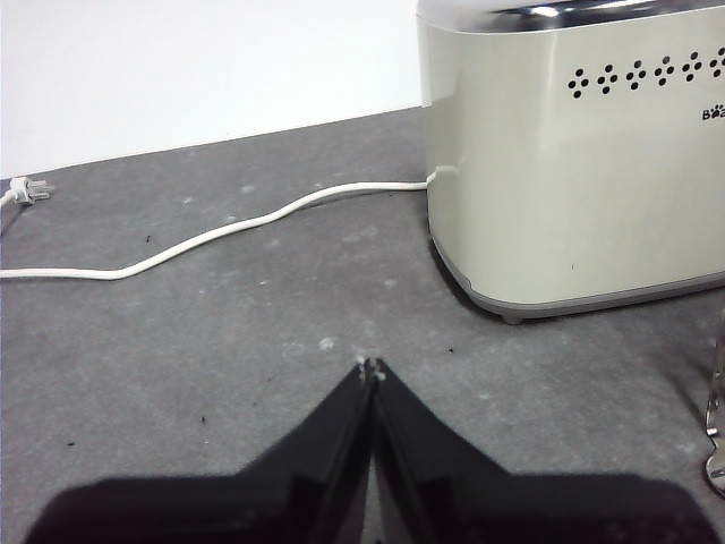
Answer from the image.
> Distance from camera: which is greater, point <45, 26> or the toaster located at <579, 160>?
point <45, 26>
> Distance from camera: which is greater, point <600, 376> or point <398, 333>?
point <398, 333>
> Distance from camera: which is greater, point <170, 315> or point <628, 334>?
point <170, 315>
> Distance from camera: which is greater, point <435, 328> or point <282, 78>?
point <282, 78>
